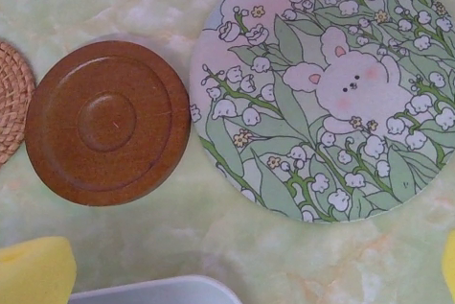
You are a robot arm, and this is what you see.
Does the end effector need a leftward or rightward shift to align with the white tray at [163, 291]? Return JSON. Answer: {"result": "left"}
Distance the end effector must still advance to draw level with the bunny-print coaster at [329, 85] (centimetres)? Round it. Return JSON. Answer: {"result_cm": 15}
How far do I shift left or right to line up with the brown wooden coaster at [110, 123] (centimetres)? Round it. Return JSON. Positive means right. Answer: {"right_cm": -9}
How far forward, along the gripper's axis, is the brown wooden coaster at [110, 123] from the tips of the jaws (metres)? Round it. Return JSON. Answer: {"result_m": 0.15}
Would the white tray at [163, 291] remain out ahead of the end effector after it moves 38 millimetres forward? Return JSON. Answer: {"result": true}
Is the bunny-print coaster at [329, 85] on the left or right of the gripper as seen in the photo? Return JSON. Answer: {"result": "right"}
